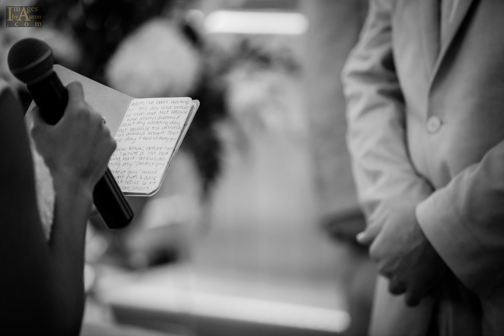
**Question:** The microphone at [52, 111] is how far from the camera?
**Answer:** I'd say 23.4 inches.

